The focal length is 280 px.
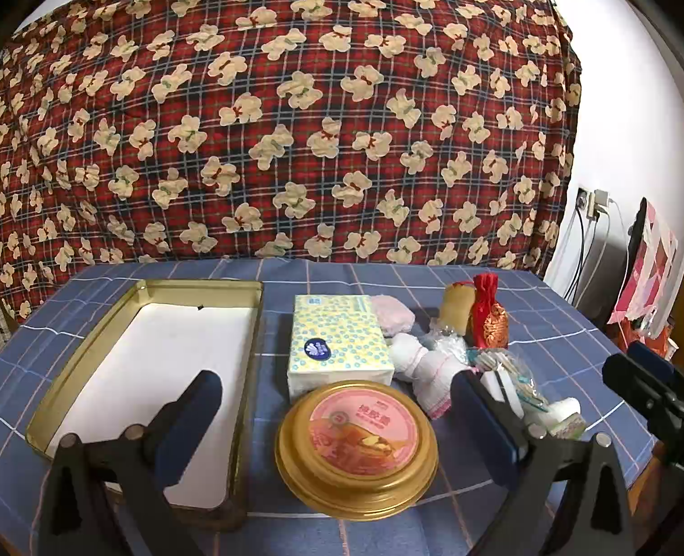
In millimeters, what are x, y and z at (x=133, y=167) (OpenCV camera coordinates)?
(-386, -216, 377)

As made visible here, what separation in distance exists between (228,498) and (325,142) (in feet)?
1.63

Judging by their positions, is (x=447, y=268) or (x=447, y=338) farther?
(x=447, y=268)

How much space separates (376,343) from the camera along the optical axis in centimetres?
25.2

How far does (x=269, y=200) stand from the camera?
1.572 ft

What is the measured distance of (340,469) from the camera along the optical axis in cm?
13.6

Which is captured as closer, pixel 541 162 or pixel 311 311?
pixel 311 311

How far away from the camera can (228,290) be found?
345 mm

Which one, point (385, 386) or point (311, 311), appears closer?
point (385, 386)

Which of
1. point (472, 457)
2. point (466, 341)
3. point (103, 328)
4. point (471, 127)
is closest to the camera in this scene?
point (472, 457)

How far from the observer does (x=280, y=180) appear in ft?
1.52

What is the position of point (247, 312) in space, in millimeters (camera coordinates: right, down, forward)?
(-125, 45, 350)

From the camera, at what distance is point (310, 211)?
50.8 centimetres

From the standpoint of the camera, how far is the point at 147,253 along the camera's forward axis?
483mm

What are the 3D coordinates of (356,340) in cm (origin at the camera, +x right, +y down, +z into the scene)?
(1.4, 5.8, 25.1)

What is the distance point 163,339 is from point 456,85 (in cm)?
67.6

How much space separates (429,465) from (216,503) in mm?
154

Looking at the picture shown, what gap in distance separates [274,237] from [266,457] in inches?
16.15

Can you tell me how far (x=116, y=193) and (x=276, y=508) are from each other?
574mm

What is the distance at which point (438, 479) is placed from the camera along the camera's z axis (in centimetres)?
16.9

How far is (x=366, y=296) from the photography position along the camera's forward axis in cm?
33.4

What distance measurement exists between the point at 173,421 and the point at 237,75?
50.2cm

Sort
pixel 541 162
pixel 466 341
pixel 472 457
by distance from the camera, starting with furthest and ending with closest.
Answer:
pixel 541 162, pixel 466 341, pixel 472 457
